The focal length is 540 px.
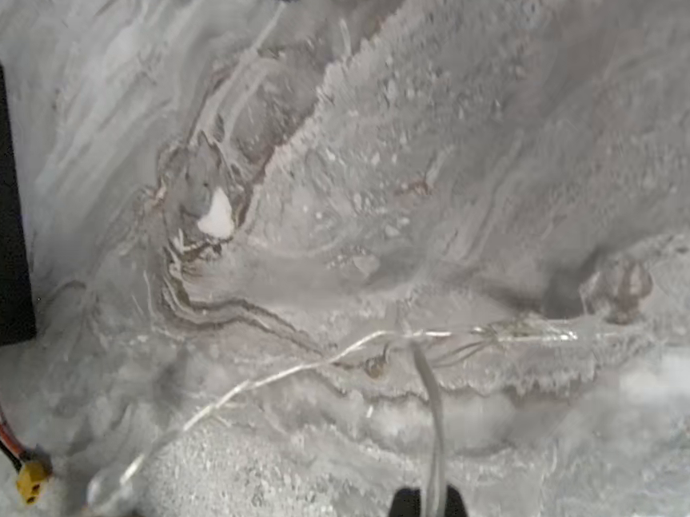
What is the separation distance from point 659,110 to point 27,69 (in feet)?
1.03

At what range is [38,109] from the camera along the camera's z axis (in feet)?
1.02

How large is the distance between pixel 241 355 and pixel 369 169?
0.310 ft

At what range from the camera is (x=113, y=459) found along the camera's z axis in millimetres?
296

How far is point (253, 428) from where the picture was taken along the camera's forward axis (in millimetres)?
233

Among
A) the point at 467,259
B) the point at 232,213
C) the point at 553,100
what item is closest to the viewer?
the point at 553,100

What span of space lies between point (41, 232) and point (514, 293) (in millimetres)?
263

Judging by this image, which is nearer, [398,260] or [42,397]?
[398,260]

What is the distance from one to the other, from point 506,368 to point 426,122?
77 millimetres

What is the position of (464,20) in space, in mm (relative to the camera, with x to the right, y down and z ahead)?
(37, -69, 157)

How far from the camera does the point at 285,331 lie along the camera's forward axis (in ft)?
0.71

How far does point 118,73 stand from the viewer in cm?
26.5

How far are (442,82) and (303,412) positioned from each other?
0.13 meters

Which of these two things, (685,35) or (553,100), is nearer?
(685,35)

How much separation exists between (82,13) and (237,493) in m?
0.22

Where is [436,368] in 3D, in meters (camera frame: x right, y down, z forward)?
(0.031, 0.033, 0.177)

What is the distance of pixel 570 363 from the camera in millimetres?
148

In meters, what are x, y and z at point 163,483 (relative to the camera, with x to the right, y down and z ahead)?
(-0.079, 0.095, 0.273)

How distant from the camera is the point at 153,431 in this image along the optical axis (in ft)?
0.90

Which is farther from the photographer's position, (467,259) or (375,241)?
(375,241)

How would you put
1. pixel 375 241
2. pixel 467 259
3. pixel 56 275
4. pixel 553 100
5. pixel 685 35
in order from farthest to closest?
1. pixel 56 275
2. pixel 375 241
3. pixel 467 259
4. pixel 553 100
5. pixel 685 35

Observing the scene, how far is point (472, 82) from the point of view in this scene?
15.8 cm

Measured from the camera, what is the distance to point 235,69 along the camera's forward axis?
0.719 ft
